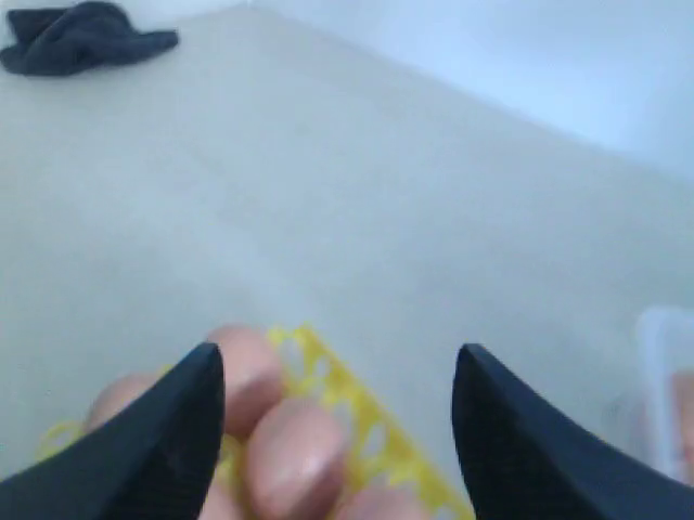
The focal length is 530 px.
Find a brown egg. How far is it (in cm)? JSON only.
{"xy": [297, 444], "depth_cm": 21.1}
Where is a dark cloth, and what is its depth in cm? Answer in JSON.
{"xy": [61, 42], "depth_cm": 63.9}
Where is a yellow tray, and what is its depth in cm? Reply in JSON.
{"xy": [382, 452], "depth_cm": 26.9}
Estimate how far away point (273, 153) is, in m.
0.538
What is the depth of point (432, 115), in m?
0.626
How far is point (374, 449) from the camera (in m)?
0.269
